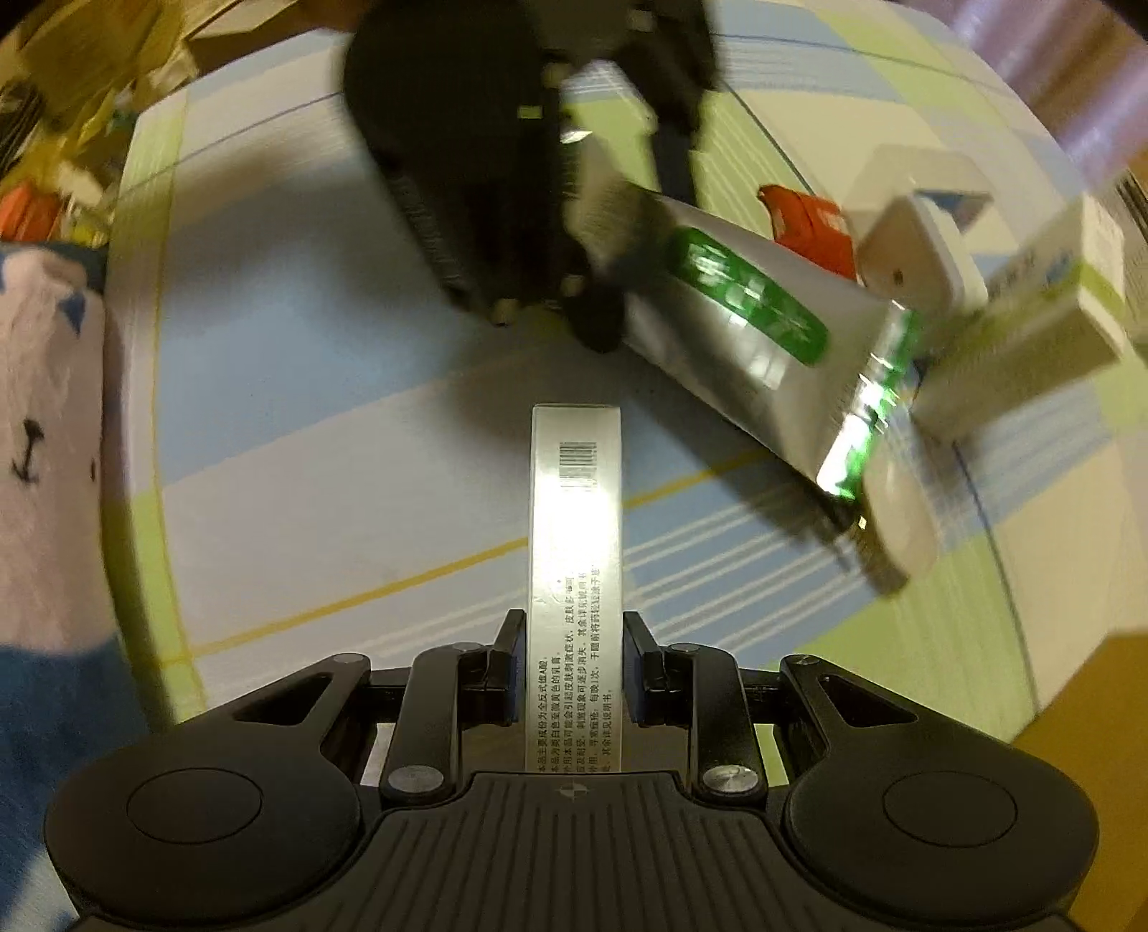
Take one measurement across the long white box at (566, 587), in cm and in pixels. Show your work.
Real size: about 2.1 cm
Edge pixels: (528, 587), (622, 589)
Apparent size = sqrt((622 - 528)^2 + (589 - 587)^2) = 94 px
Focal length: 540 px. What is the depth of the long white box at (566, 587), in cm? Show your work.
Depth = focal length * real size / apparent size = 540 * 2.1 / 94 = 12.1 cm
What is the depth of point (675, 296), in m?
0.164
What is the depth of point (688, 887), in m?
0.040
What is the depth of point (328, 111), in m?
0.225
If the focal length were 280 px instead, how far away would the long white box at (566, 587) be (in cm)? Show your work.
Depth = focal length * real size / apparent size = 280 * 2.1 / 94 = 6.3 cm
